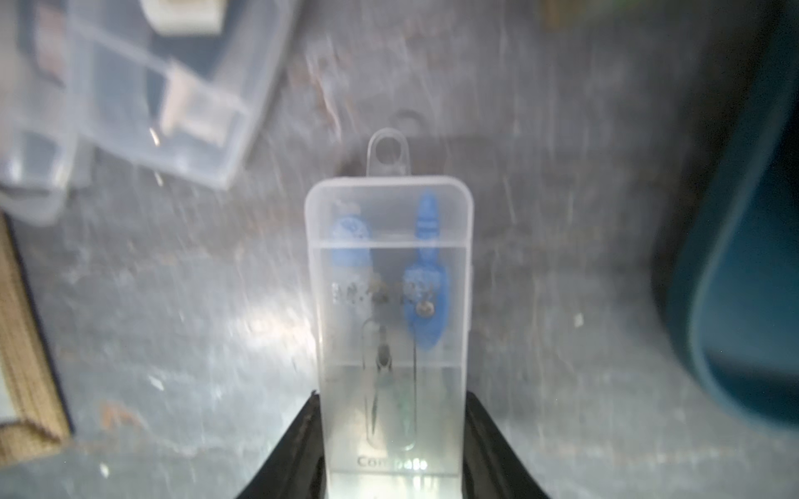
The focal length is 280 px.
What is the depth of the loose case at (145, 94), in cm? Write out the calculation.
True span ≈ 5.1 cm
Edges: (75, 94), (272, 94)
Span in pixels = 272 - 75 = 197 px
Distance from the camera = focal length × true span / span in pixels = 280 × 5.1 / 197 = 7.2 cm
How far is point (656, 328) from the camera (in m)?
0.086
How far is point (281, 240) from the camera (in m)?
0.088
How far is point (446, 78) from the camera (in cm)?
7.4
